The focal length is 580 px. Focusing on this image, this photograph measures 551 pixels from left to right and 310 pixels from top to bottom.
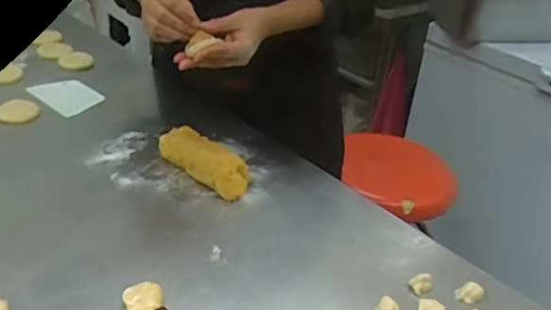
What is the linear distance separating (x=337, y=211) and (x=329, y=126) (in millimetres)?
371

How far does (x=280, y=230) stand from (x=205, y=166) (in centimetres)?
14.3

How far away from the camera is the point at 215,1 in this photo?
0.97 meters

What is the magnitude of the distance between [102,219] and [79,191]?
74mm

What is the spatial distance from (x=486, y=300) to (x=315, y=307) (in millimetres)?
215

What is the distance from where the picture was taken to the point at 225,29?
0.81m

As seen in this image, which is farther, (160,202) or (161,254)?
(160,202)

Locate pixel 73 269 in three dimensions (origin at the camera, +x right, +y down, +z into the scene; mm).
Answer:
(-221, 125, 632)

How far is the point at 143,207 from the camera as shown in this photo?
750 millimetres

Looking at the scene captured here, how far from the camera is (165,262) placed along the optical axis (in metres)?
0.66

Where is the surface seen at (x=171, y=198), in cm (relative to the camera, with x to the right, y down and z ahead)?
(-14.0, 5.8, 77.7)

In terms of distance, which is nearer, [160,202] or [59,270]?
[59,270]

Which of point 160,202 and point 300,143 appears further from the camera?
point 300,143

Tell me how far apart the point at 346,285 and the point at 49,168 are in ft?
1.45

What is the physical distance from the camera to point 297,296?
0.65 metres

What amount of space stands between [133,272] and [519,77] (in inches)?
64.68

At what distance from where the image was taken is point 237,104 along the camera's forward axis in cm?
107.2

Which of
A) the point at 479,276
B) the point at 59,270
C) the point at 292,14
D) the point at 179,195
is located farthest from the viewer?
the point at 292,14

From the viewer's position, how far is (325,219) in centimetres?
78.2

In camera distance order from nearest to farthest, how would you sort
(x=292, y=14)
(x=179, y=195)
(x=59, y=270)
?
(x=59, y=270) < (x=179, y=195) < (x=292, y=14)

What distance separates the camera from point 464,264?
73.0 centimetres

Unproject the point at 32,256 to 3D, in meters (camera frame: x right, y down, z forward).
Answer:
(-0.267, 0.111, 0.638)

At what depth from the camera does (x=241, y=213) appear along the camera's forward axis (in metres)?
0.78
